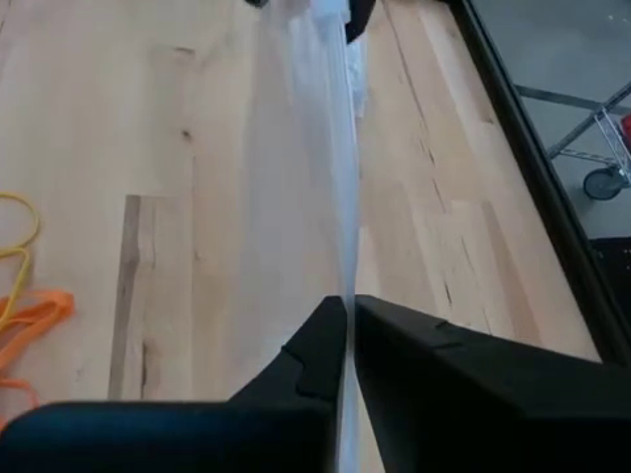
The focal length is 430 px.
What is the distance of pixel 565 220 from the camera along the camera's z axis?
0.39 meters

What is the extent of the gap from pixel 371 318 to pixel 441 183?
0.32 meters

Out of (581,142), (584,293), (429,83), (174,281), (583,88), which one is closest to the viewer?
(174,281)

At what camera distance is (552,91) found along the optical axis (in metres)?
1.97

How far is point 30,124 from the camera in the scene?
0.28 metres

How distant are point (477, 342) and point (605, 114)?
1.45m

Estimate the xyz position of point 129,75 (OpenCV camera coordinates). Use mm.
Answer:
(-147, -127, 332)

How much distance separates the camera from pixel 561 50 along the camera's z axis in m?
2.20

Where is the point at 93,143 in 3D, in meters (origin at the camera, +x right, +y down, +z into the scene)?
(-0.155, -0.065, 0.292)

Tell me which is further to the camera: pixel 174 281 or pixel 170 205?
pixel 170 205

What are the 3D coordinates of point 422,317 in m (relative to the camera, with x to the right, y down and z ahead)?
(0.020, 0.015, 0.082)

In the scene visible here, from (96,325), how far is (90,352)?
0.051ft

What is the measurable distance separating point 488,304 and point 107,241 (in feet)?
0.91

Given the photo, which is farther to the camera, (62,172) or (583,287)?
(583,287)

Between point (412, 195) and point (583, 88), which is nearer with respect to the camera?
point (412, 195)

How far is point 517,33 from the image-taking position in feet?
7.03

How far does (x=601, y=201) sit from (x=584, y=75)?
2.849 ft

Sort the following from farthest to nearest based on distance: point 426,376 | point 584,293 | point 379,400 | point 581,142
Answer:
1. point 581,142
2. point 584,293
3. point 379,400
4. point 426,376

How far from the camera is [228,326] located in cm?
26.0

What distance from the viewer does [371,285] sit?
1.008 ft

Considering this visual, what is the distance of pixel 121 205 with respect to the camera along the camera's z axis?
0.907 feet

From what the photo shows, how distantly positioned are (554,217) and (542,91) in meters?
1.86

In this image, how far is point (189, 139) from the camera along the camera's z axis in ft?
1.05
